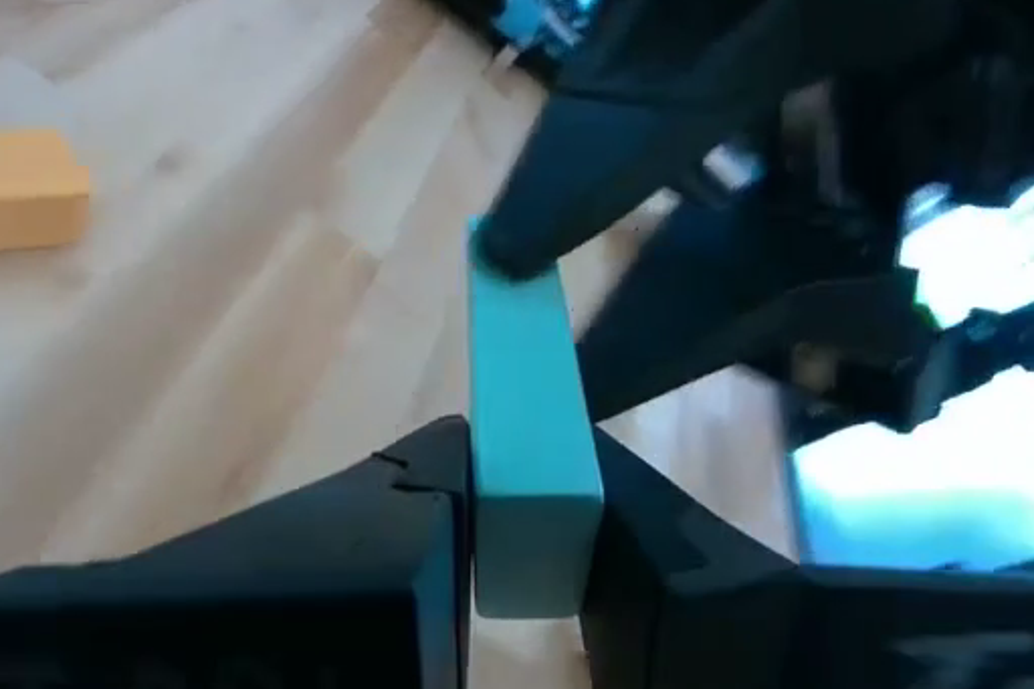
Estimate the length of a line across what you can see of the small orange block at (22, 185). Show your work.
Real size ~ 3.9 cm
Endpoints: (22, 130), (22, 247)
Size in the image = 247 - 130 = 117 px
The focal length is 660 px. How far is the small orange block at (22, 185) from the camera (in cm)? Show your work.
Depth = focal length * real size / size in the image = 660 * 3.9 / 117 = 22.0 cm
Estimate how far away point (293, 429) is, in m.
0.26
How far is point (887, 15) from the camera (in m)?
0.10
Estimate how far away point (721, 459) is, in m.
0.43
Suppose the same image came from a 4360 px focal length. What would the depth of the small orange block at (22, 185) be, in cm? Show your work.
Depth = focal length * real size / size in the image = 4360 * 3.9 / 117 = 145.3 cm
